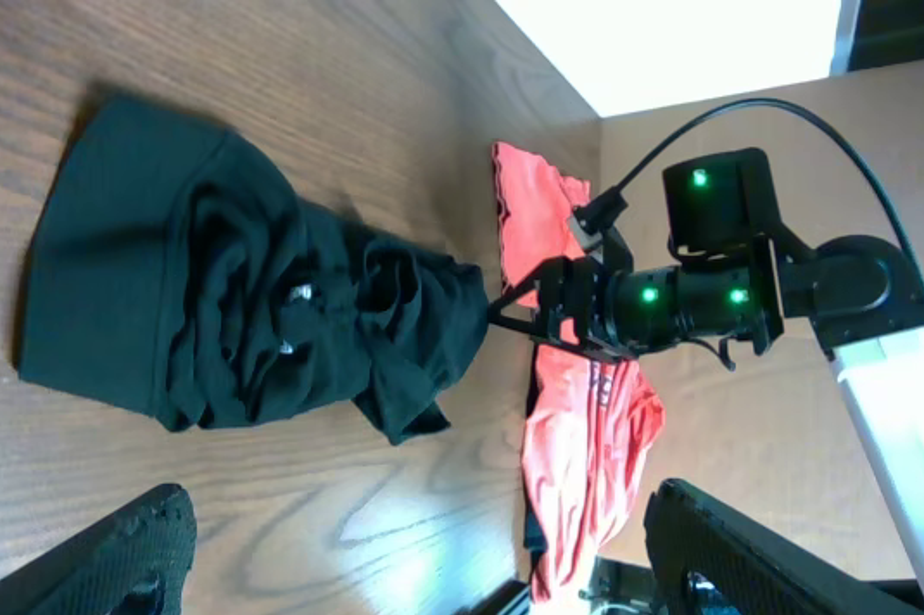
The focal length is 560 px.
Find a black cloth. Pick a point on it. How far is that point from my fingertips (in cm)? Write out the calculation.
Where the fingertips would meet: pixel (416, 511), depth ≈ 9.5 cm
Black cloth: pixel (232, 311), depth ≈ 31.4 cm
Ahead = object depth − fingertip depth = 31.4 − 9.5 = 21.9 cm
Right of the fingertips ≈ -10.5 cm
Down from the fingertips ≈ -3.4 cm
Total distance = √(ahead² + right² + down²) = √(21.9² + (-10.5)² + (-3.4)²) = 24.5 cm
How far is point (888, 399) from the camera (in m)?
0.331
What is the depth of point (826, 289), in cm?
32.8
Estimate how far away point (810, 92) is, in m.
0.879
